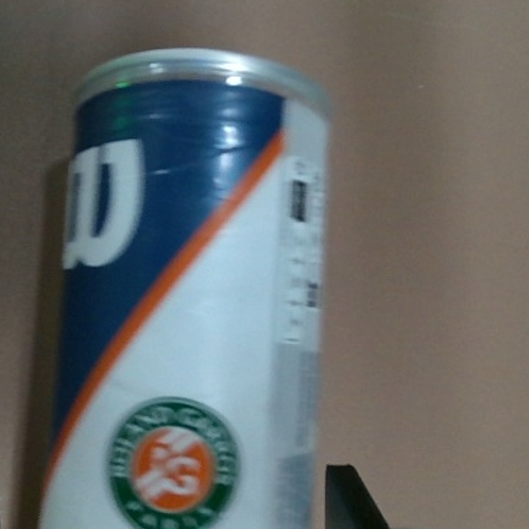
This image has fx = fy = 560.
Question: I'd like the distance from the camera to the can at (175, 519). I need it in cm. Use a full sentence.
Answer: The can sits 15 centimeters from the camera.

